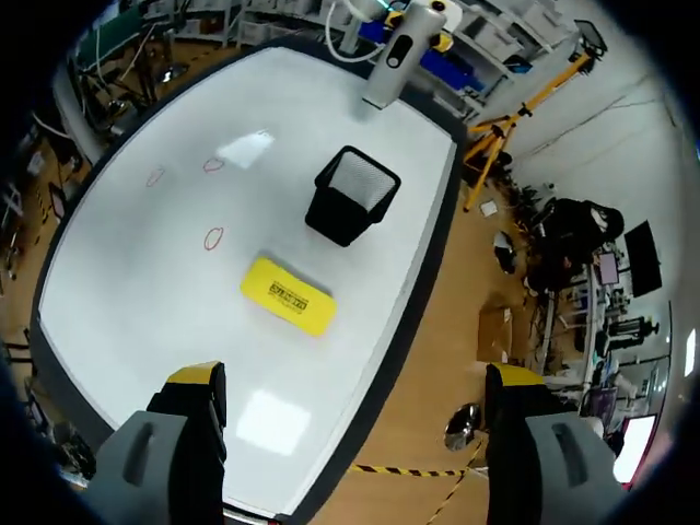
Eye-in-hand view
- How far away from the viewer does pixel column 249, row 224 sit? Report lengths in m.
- It's 0.277 m away.
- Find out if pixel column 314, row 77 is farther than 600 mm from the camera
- No.
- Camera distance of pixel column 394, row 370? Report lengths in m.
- Depth: 0.302 m.
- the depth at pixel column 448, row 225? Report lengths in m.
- About 0.406 m from the camera.
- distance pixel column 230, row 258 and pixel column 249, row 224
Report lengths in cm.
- My estimate is 5.2 cm.
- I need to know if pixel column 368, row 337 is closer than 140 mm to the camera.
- No.
